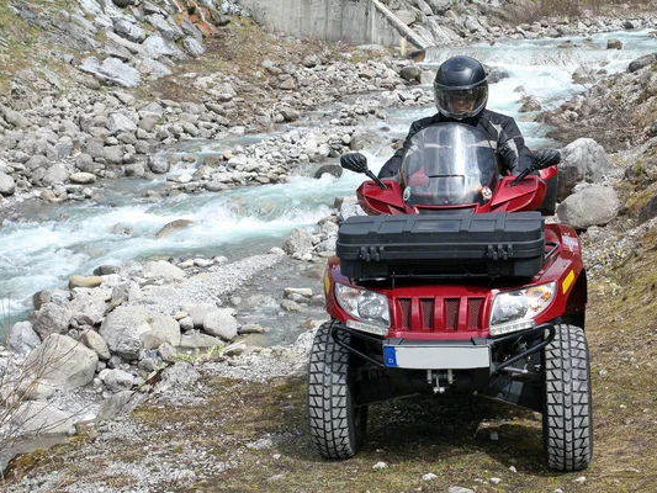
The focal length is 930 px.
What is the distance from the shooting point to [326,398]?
5172 millimetres

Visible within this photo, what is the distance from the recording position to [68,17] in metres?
26.6

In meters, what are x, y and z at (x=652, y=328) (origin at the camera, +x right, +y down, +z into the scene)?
(2.48, 0.63, 7.17)

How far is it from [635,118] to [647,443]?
43.2 ft

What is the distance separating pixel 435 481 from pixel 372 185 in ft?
6.30

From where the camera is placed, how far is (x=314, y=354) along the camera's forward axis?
5324mm

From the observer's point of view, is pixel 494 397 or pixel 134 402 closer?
pixel 494 397

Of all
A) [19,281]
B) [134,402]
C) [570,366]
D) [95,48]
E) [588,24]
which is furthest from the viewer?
[588,24]

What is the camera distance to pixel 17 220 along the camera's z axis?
56.2ft

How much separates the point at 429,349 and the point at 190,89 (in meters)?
22.4

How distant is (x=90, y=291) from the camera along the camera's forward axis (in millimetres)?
13091

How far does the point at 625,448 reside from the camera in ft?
17.2

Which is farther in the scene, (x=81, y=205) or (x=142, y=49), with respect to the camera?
(x=142, y=49)

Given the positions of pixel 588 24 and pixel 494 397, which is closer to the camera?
pixel 494 397

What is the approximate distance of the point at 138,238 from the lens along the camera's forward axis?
16255 mm

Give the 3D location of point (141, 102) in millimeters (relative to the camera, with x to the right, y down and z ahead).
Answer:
(-4901, -3757, 24437)

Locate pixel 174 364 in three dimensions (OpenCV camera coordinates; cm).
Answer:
(-134, 102, 813)

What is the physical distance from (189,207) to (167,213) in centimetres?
48

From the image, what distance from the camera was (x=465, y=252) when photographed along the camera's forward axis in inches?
189

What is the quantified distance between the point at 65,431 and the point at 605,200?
6.87 m

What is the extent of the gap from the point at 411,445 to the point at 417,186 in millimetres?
1558

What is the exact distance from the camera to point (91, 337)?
10.8m

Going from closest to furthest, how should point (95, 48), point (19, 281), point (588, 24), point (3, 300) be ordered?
point (3, 300) < point (19, 281) < point (95, 48) < point (588, 24)
